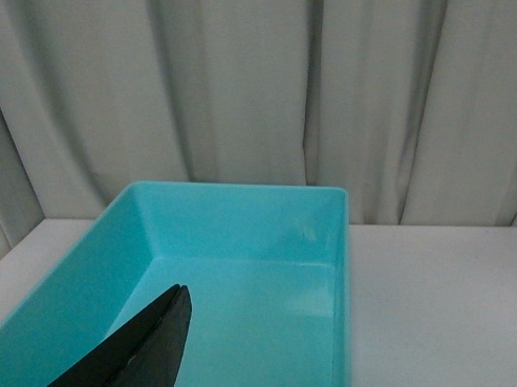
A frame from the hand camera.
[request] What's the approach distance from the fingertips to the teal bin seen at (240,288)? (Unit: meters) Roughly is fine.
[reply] 0.27 m
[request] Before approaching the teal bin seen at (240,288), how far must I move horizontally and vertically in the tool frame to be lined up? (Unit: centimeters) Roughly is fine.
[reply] Left by 9 cm / down by 25 cm
